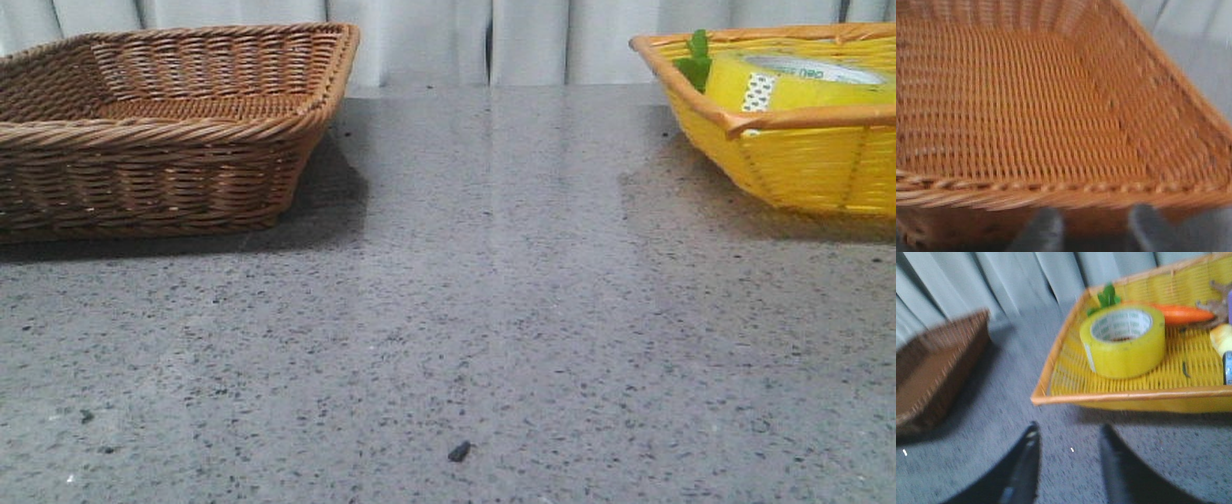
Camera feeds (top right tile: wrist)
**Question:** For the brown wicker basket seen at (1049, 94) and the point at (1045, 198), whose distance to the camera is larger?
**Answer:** The brown wicker basket seen at (1049, 94).

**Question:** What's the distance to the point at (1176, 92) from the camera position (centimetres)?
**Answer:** 41.8cm.

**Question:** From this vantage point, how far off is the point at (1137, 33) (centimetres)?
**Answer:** 48.4cm.

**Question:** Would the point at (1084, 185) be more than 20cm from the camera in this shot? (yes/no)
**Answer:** Yes.

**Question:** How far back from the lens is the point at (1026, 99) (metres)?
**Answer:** 0.444m.

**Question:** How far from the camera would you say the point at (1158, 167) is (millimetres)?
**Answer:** 396mm.

